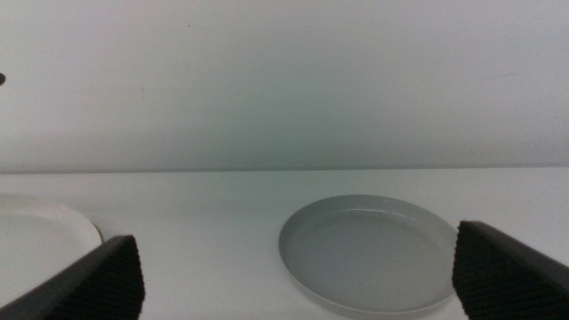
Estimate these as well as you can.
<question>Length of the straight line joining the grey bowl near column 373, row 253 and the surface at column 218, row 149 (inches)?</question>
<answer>I'd say 12.8 inches.</answer>
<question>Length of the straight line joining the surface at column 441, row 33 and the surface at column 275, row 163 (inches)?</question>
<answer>I'd say 12.6 inches.</answer>
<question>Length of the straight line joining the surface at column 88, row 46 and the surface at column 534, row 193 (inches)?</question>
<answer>I'd say 26.2 inches.</answer>
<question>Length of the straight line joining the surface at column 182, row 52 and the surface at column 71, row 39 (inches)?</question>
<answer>I'd say 6.3 inches.</answer>
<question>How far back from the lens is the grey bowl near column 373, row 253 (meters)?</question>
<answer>Estimated at 0.437 meters.</answer>
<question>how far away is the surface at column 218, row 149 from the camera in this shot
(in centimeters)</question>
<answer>About 66.2 centimeters from the camera.</answer>
